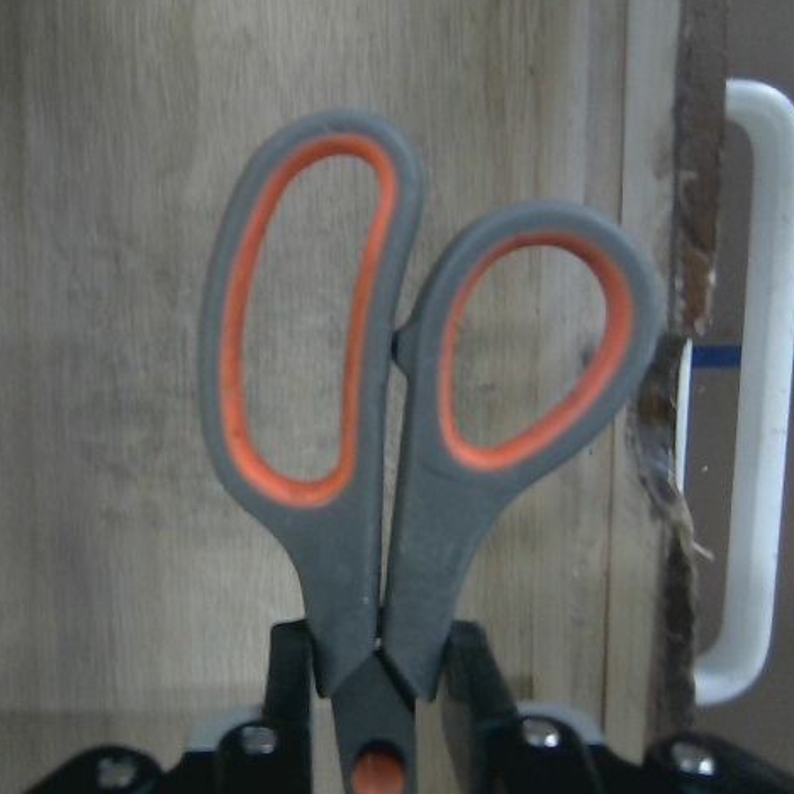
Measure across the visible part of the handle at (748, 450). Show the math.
Real size ≈ 16.4 cm
Endpoints: (735, 696), (769, 86)
Size in pixels = √((769 - 735)² + (696 - 86)²) = 611 px
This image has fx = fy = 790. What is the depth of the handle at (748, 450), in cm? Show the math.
Distance from the camera = focal length × real size / size in pixels = 790 × 16.4 / 611 = 21.2 cm
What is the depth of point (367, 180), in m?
0.231
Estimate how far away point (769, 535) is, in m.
0.218
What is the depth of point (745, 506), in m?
0.221
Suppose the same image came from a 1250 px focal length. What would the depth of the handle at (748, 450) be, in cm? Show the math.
Distance from the camera = focal length × real size / size in pixels = 1250 × 16.4 / 611 = 33.6 cm
